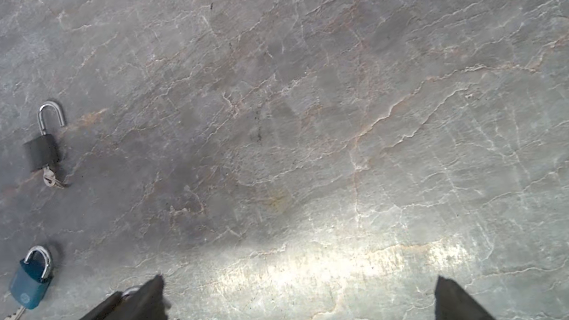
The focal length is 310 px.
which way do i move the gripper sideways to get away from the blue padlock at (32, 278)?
Right.
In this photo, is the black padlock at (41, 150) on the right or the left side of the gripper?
Left.
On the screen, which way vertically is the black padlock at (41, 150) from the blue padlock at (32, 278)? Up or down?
Up.
